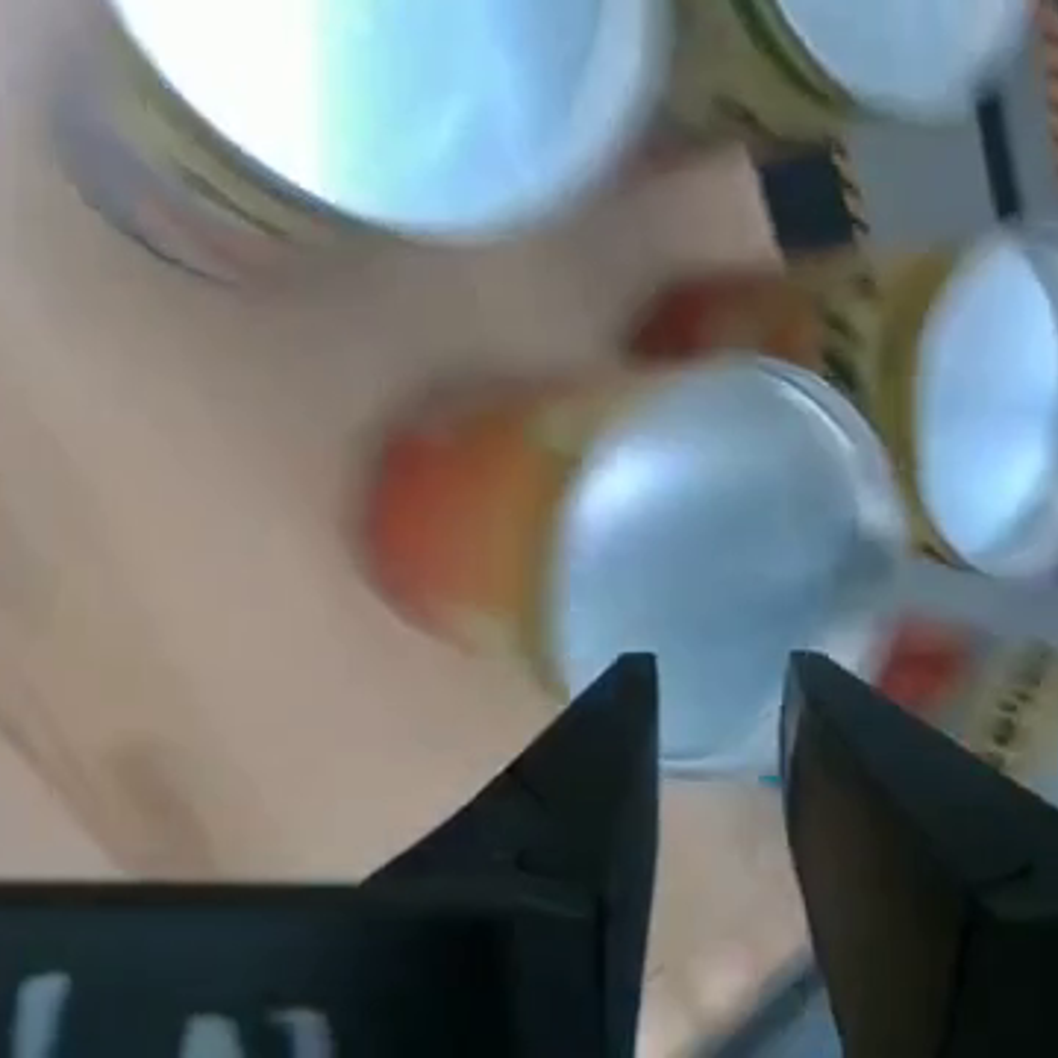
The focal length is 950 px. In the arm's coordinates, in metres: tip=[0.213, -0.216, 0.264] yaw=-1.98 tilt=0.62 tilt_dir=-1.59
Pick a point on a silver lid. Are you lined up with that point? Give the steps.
Silver lid: pixel (730, 553)
Spot straight below the gripper: (512, 612)
Error right in the picture ≈ 0.028 m
Error up in the picture ≈ 0.010 m
Picture right, in the arm's axes = (cos(yaw), sin(yaw)) = (cos(-1.98), sin(-1.98)) = (-0.398, -0.917)
Picture up, in the arm's axes = (-sin(yaw), cos(yaw)) = (0.917, -0.398)
Move = error right × picture right + error up × picture up = 0.028 × (-0.398, -0.917) + 0.010 × (0.917, -0.398) = (-0.002, -0.030) m
New position = tip + move = (0.213, -0.216) + (-0.002, -0.030) = (0.211, -0.246) m
Distance to move = √((-0.002)² + (-0.030)²) = 0.030 m
Lined up (within 0.02 m)? 0.030 ≥ 0.02, so no
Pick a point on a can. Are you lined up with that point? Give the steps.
Can: pixel (653, 512)
Spot straight below the gripper: (512, 612)
Error right in the picture ≈ 0.015 m
Error up in the picture ≈ 0.018 m
Picture right, in the arm's axes = (cos(yaw), sin(yaw)) = (cos(-1.98), sin(-1.98)) = (-0.398, -0.917)
Picture up, in the arm's axes = (-sin(yaw), cos(yaw)) = (0.917, -0.398)
Move = error right × picture right + error up × picture up = 0.015 × (-0.398, -0.917) + 0.018 × (0.917, -0.398) = (0.011, -0.021) m
New position = tip + move = (0.213, -0.216) + (0.011, -0.021) = (0.224, -0.237) m
Distance to move = √(0.011² + (-0.021)²) = 0.024 m
Lined up (within 0.02 m)? 0.024 ≥ 0.02, so no
